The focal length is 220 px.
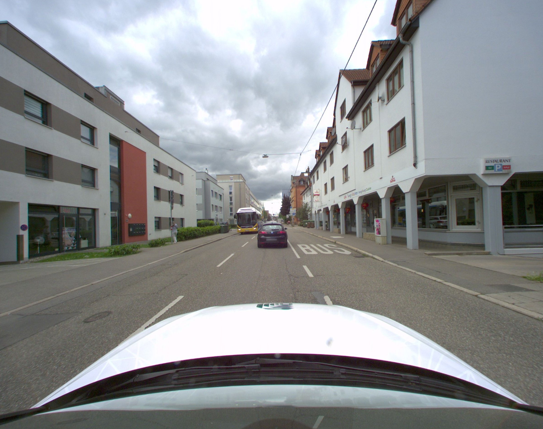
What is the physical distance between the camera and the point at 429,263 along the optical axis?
728 cm

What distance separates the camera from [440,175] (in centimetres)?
912

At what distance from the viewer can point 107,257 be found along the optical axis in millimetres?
10385

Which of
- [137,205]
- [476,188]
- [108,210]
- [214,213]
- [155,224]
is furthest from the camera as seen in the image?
[214,213]

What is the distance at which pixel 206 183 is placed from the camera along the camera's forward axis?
41913 millimetres

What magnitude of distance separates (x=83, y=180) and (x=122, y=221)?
4.33m

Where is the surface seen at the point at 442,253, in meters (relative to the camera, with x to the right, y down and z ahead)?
(6.83, 1.54, 8.76)

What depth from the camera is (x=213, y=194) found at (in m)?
44.2

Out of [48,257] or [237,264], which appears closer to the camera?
[237,264]

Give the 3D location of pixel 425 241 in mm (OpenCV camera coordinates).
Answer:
(8813, 1507, 12578)

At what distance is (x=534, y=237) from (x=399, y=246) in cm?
550

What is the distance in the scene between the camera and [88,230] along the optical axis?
1581 centimetres

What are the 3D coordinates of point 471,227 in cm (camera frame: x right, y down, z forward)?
(949, 63, 1045)

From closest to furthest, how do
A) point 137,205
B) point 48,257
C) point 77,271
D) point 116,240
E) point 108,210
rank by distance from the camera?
point 77,271
point 48,257
point 108,210
point 116,240
point 137,205

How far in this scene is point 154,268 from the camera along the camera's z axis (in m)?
8.11

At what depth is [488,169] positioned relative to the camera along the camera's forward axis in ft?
28.3

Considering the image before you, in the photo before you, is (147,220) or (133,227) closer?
(133,227)

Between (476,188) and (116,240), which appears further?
(116,240)

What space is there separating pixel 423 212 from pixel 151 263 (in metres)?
22.5

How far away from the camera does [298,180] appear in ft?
220

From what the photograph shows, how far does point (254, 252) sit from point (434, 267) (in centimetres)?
714

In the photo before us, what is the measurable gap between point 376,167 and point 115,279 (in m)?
13.6

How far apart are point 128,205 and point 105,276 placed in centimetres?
1336
